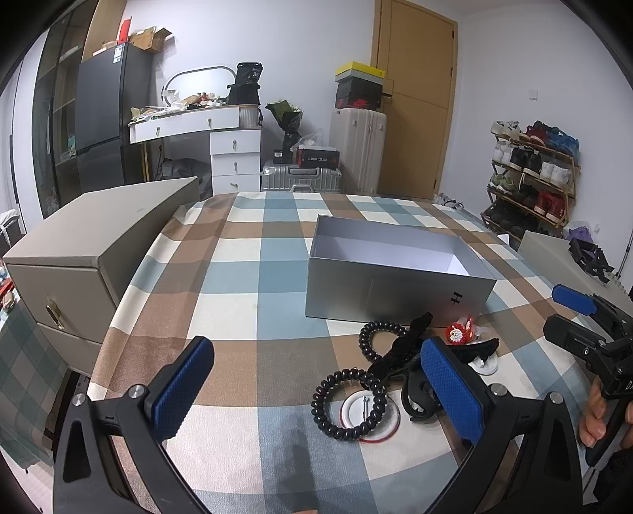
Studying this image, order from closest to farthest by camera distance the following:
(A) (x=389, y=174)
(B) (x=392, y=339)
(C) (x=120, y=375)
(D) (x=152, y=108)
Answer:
(C) (x=120, y=375) < (B) (x=392, y=339) < (D) (x=152, y=108) < (A) (x=389, y=174)

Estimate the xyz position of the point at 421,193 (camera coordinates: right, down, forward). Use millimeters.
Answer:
(1065, -790, 2238)

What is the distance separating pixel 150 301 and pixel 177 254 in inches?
3.91

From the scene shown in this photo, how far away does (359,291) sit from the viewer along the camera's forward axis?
0.204 meters

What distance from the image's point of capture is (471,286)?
19.5cm

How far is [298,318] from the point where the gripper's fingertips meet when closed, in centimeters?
9.4

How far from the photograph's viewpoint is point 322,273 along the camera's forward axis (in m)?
0.197

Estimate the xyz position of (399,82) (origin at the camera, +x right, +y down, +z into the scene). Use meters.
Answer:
(0.729, -1.664, 1.592)

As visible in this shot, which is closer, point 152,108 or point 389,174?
point 152,108

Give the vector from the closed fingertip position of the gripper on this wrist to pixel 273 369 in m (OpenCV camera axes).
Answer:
(-0.033, 0.041, 0.043)

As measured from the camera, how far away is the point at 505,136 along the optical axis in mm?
1076

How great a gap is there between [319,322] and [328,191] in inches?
50.87

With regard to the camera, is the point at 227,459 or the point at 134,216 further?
the point at 134,216

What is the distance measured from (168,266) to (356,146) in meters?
1.502

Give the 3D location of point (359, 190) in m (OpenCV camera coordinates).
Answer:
(0.293, -0.559, 1.621)

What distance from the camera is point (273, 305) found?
235 millimetres

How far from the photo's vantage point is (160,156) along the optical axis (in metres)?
1.583

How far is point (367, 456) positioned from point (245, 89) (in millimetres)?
1756

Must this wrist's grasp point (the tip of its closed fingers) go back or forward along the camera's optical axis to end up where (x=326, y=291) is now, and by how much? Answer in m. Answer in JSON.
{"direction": "forward", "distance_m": 0.077}

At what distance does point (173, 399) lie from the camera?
2.50 inches

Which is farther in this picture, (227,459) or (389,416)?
(389,416)

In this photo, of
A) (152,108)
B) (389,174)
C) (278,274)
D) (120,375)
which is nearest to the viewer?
(120,375)

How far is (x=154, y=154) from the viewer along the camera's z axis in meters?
1.578

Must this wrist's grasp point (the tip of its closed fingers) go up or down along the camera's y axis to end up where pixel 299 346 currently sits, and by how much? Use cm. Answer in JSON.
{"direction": "down", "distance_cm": 2.9}

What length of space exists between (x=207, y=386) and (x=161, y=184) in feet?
1.564

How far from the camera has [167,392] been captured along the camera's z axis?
62 mm

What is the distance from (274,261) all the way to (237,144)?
4.612 ft
